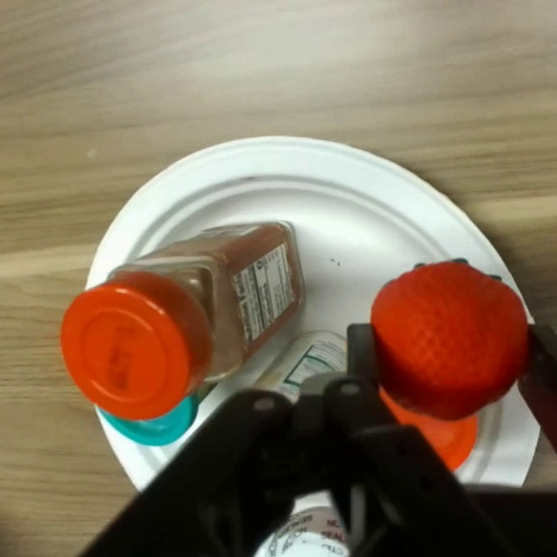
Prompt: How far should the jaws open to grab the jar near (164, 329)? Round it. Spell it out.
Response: Five centimetres

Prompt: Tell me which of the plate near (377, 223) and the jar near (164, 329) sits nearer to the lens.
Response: The jar

